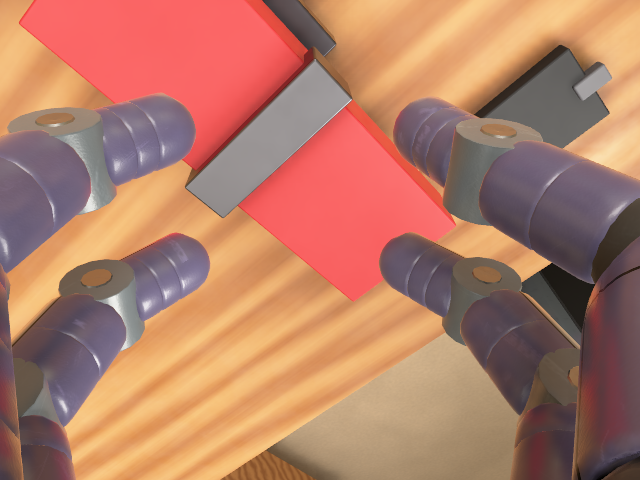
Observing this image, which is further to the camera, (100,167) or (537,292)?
(537,292)

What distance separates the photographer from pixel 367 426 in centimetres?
212.7

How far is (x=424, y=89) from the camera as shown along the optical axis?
46.2 centimetres

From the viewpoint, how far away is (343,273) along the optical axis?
45.9 cm

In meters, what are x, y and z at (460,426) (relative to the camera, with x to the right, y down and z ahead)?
(0.597, 0.793, 2.154)

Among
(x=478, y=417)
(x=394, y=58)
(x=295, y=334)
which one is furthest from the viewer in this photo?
(x=478, y=417)

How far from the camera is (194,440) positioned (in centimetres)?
71.7

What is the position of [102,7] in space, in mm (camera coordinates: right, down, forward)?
(-143, -153, 333)

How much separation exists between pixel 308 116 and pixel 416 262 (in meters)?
0.23

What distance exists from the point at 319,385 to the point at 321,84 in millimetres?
435

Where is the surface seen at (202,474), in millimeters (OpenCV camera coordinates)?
(-177, 352, 761)

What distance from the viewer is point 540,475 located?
0.306 feet

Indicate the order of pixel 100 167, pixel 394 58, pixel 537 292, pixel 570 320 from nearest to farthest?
pixel 100 167
pixel 394 58
pixel 570 320
pixel 537 292

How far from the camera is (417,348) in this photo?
2.095 feet

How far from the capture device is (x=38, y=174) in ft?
0.32

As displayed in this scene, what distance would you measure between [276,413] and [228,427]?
0.238 feet

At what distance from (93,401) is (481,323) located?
0.66 meters

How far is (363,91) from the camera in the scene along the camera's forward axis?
18.12 inches

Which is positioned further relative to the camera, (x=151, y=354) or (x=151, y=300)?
(x=151, y=354)

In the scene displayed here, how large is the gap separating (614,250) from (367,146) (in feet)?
1.04

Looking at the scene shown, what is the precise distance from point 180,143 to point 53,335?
55mm

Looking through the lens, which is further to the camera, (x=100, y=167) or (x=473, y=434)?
(x=473, y=434)

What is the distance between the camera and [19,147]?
0.324ft
